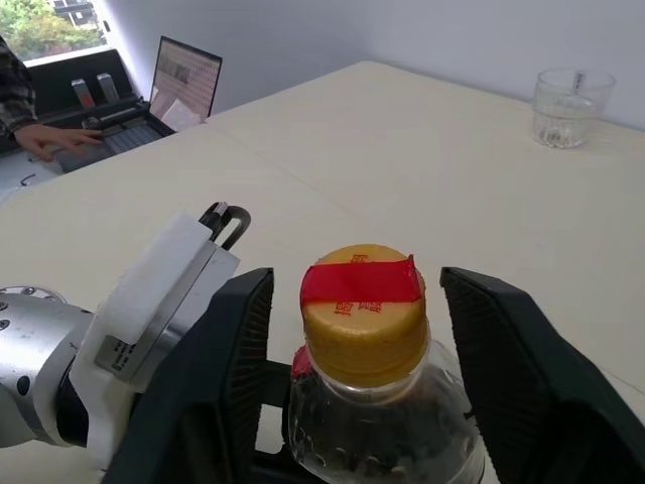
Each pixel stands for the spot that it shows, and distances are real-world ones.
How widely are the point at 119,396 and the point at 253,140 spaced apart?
1.676 ft

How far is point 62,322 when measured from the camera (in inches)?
6.76

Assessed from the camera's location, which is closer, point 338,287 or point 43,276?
point 338,287

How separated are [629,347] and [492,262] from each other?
0.377 ft

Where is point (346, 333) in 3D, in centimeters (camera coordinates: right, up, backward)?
(0.6, -1.8, -8.0)

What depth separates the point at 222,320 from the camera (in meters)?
0.073

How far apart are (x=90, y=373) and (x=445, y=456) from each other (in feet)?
0.338

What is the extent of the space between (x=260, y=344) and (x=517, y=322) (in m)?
0.049

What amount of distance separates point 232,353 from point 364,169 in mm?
454

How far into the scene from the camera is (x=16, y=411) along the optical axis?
0.517ft

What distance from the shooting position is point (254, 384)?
0.075m

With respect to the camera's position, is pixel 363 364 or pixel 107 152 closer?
pixel 363 364

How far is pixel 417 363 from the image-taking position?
0.299ft

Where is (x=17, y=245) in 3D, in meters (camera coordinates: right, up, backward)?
(-0.350, -0.003, -0.459)

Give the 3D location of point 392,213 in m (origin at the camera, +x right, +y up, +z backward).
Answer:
(0.080, 0.031, -0.428)

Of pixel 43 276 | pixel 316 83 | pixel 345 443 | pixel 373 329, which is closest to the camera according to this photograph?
pixel 373 329

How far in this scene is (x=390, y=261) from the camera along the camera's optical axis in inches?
3.60

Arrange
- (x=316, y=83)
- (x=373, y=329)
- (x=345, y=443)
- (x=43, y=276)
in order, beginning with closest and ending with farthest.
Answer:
(x=373, y=329) < (x=345, y=443) < (x=43, y=276) < (x=316, y=83)

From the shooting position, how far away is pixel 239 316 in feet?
0.243

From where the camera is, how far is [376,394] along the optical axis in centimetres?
9.3

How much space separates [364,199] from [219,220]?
0.323 metres

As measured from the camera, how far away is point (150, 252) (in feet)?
0.371

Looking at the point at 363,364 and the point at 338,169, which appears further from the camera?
the point at 338,169
